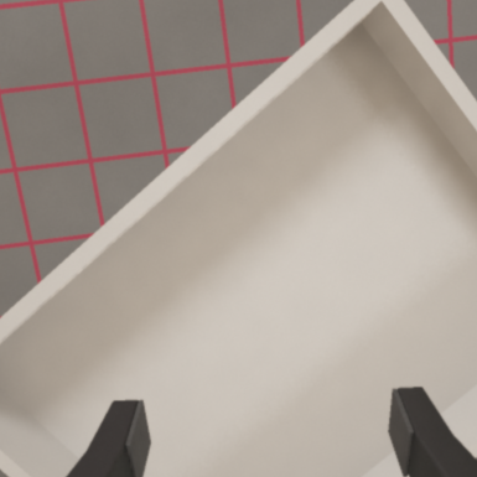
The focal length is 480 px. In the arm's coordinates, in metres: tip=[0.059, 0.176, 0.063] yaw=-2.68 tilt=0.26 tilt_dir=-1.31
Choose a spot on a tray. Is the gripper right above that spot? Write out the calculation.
Tray: at (297, 305)
Where the gripper would land: (256, 327)
Error right in the picture ≈ 0.017 m
Error up in the picture ≈ 0.008 m
Picture right, in the arm's axes = (cos(yaw), sin(yaw)) = (cos(-2.68), sin(-2.68)) = (-0.895, -0.445)
Picture up, in the arm's axes = (-sin(yaw), cos(yaw)) = (0.445, -0.895)
Move = error right × picture right + error up × picture up = 0.017 × (-0.895, -0.445) + 0.008 × (0.445, -0.895) = (-0.012, -0.015) m
Target = tip + move = (0.059, 0.176) + (-0.012, -0.015) = (0.047, 0.161) m
Distance to move = √((-0.012)² + (-0.015)²) = 0.019 m
Lined up (within 0.02 m)? 0.019 < 0.02, so yes
